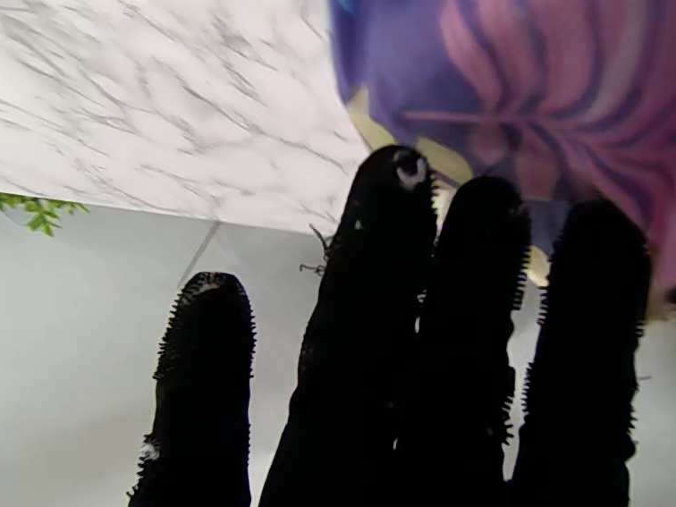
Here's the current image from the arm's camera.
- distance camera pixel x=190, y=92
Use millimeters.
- 264 mm.
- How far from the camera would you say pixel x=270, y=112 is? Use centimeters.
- 27.1 cm.
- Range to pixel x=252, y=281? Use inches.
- 23.2 in.
